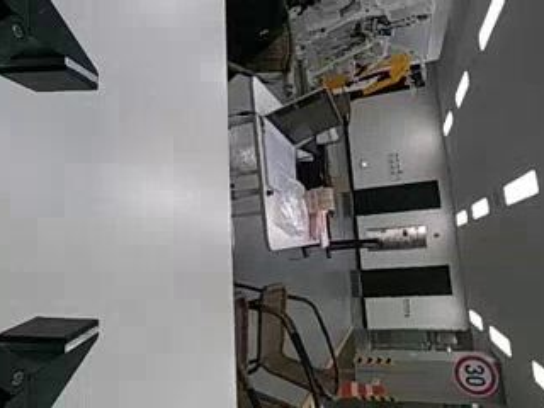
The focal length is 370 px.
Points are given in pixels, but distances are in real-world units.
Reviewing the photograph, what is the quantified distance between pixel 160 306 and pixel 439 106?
8682 mm

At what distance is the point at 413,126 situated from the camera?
8113mm

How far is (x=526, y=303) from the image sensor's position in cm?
492.6

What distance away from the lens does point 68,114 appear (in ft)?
1.128

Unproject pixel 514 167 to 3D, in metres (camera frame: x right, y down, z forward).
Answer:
(3.168, -0.481, 4.837)

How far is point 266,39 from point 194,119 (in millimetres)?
1003

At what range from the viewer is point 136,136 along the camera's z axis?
17.32 inches

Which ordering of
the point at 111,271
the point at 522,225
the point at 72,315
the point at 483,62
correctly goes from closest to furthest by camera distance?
the point at 72,315 → the point at 111,271 → the point at 522,225 → the point at 483,62

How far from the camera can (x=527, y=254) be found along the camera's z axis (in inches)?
184.65

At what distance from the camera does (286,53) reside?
64.79 inches

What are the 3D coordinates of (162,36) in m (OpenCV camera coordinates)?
(-0.156, -0.238, 0.518)

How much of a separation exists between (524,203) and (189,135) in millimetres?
5279

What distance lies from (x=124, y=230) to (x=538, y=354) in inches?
227.88

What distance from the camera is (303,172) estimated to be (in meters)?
1.677

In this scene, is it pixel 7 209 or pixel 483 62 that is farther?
pixel 483 62

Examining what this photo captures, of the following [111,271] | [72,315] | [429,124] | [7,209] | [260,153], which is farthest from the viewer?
[429,124]

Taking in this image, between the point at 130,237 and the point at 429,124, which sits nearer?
the point at 130,237

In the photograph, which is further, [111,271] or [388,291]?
[388,291]

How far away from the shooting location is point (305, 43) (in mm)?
5005

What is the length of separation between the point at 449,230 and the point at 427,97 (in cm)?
294.3

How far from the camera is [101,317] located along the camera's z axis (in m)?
0.358

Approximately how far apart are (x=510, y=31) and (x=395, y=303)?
6109mm

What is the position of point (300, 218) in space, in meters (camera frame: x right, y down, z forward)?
(0.114, 0.059, 1.521)
